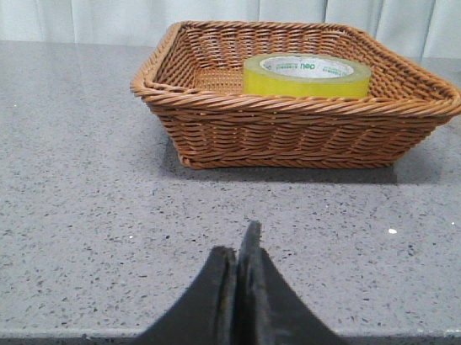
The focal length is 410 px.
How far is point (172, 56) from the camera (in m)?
0.418
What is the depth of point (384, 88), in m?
0.403
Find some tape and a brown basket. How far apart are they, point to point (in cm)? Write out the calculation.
Tape: at (347, 79), depth ≈ 32.6 cm
Brown basket: at (220, 126), depth ≈ 28.2 cm
Offset across the image ≈ 10.7 cm
Depth offset = 32.6 - 28.2 = 4.4 cm
Total distance = √(offset across the image² + depth offset²) = √(10.7² + 4.4²) = 11.6 cm
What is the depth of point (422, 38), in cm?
75.4
